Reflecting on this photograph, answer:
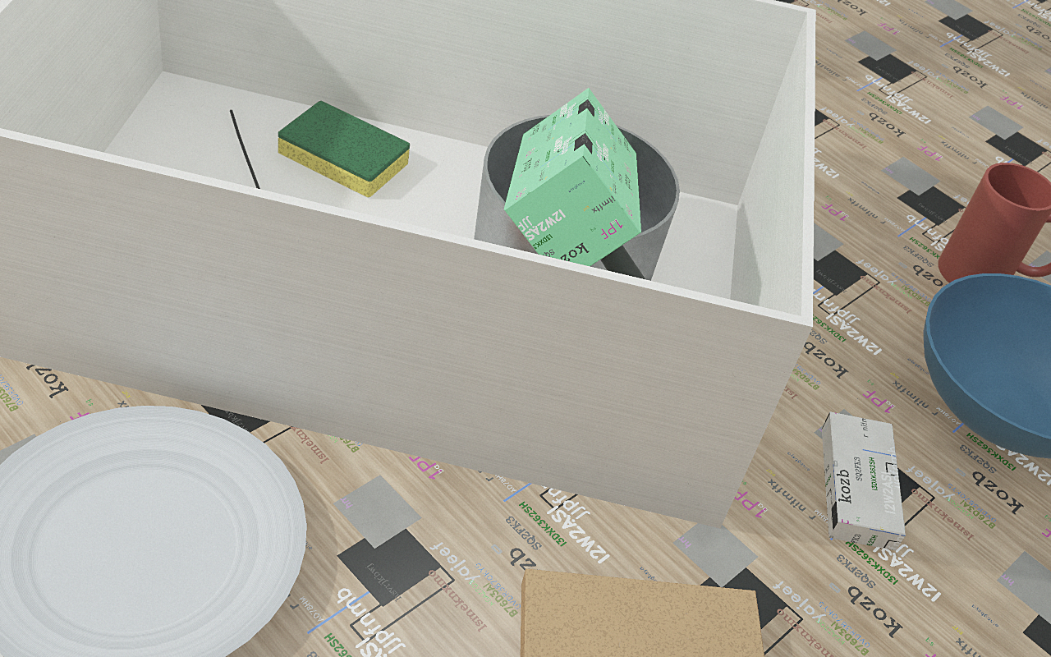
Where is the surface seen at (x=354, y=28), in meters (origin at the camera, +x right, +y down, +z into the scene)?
(-0.160, -0.280, 1.128)

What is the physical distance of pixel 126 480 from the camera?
860 millimetres

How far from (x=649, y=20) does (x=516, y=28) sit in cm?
12.2

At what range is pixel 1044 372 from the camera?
42.41 inches

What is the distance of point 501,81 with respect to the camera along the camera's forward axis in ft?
3.742

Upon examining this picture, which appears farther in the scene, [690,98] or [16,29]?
[690,98]

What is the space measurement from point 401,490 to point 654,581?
7.74 inches

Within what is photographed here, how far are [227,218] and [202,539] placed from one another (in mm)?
225

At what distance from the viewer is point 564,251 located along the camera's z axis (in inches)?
34.56

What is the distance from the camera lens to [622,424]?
854 mm

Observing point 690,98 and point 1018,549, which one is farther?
point 690,98

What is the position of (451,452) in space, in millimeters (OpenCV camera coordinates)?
(-56, 94, 909)

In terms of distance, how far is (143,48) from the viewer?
3.733 ft

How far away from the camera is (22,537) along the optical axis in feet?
2.662

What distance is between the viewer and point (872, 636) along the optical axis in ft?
2.848

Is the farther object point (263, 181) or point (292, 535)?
point (263, 181)

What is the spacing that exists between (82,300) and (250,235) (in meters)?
0.160
